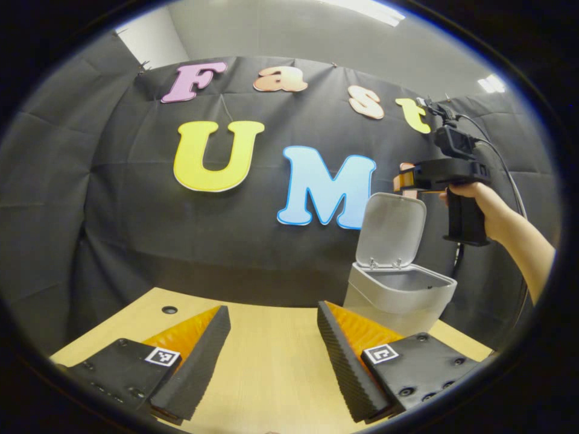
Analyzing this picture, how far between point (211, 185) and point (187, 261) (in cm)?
33.7

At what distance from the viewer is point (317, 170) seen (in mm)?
734

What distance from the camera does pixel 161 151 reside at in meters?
0.60

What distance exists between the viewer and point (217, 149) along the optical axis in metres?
0.65

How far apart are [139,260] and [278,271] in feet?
1.96

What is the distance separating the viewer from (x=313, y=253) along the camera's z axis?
756mm

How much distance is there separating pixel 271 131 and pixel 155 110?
22.02 inches

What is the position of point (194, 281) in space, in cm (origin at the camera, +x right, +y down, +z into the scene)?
(-36.6, 28.8, 64.6)

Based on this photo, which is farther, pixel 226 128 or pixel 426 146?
pixel 426 146

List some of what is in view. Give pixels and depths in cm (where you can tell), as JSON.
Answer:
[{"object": "grey desktop bin", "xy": [398, 295], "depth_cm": 26.6}, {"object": "cable", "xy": [506, 169]}, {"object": "wooden table", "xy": [271, 367]}]

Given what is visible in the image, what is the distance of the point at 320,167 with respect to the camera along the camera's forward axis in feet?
2.42

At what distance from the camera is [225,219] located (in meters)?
0.67

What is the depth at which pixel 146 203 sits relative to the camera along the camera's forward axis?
0.58m

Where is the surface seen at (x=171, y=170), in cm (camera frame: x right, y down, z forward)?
(-43.9, -20.5, 60.9)

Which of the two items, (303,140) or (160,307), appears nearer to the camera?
(160,307)

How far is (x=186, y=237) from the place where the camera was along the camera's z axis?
630 mm

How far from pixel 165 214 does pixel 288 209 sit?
18.29 inches
